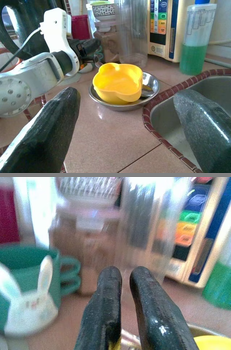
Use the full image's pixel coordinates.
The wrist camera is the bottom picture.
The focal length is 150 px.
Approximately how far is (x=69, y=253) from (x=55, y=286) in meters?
0.071

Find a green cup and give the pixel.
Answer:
(25, 270)

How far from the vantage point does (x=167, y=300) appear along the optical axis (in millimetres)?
63

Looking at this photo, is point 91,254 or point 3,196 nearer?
point 91,254

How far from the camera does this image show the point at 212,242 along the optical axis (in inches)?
9.91

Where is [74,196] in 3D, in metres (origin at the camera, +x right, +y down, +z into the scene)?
(-0.059, -0.093, 0.200)

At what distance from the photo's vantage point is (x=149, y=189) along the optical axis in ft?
0.584

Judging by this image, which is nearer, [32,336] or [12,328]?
[12,328]

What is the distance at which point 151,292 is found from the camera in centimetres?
6.7

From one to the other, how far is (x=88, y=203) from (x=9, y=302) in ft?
0.502

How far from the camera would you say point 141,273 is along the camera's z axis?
8.8cm

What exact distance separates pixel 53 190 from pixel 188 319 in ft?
0.977

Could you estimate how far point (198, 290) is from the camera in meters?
0.315

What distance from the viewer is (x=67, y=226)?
215mm

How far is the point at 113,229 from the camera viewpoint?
0.221 m

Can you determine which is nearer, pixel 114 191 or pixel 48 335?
pixel 48 335

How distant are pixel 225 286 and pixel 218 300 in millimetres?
32

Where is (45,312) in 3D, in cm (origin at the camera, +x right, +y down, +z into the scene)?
(-8.3, 5.7, 16.5)
